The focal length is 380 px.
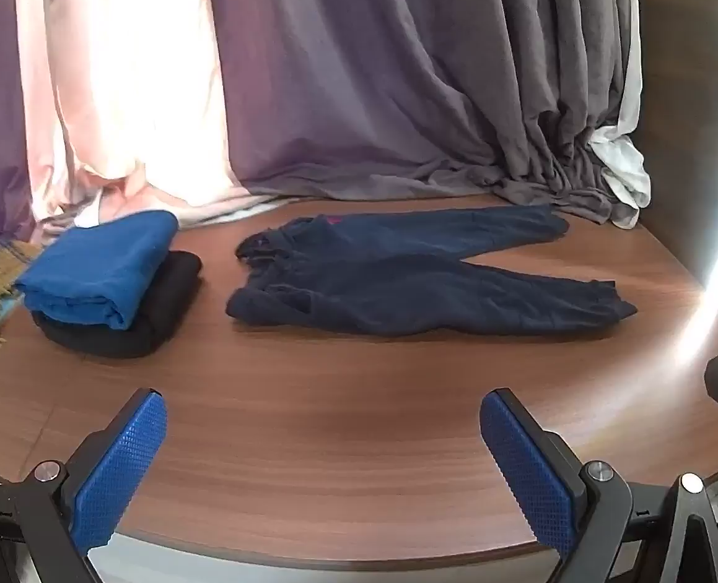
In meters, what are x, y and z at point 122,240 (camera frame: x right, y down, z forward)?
(-0.328, -0.070, 0.457)

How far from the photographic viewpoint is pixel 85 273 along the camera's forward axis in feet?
1.311

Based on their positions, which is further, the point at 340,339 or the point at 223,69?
the point at 223,69

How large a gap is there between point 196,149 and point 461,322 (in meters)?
0.600

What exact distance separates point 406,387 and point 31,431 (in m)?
0.475

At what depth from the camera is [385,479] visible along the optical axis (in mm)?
297

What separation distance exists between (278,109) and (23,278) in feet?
1.688

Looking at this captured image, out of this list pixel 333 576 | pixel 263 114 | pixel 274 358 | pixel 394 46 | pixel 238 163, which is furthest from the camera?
pixel 238 163

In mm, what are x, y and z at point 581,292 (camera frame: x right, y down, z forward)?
(284, 3, 427)

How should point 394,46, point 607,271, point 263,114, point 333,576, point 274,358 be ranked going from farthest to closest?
1. point 263,114
2. point 394,46
3. point 607,271
4. point 274,358
5. point 333,576

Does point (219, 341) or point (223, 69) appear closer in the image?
point (219, 341)

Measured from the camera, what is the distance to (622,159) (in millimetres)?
540

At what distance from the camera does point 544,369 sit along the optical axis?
36.8cm

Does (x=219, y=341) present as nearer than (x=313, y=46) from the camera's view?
Yes

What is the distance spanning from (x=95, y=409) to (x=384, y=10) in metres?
0.717

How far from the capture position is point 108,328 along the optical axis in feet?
1.331

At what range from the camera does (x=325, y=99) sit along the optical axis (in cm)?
59.5

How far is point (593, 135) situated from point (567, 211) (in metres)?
0.156

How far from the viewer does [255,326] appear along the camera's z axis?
18.43 inches

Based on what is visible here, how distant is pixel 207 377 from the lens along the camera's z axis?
0.403 m

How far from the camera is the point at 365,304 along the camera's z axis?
1.490ft

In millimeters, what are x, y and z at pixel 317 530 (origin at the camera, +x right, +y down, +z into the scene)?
(-29, 193, 263)

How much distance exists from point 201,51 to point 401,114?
1.328 ft
